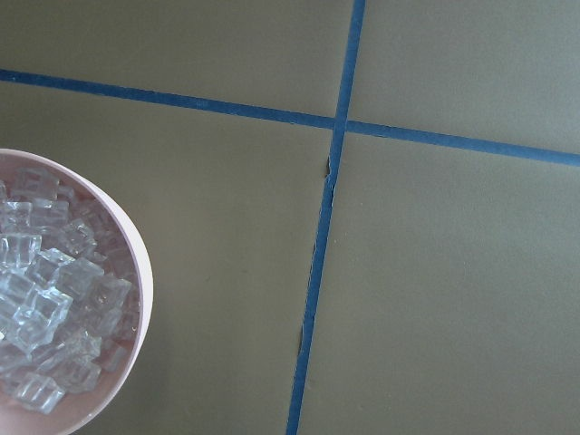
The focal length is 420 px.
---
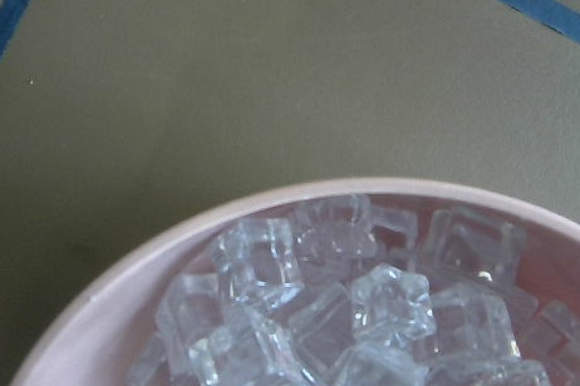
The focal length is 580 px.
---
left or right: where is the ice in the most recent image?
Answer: right
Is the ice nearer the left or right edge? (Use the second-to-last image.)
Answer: left
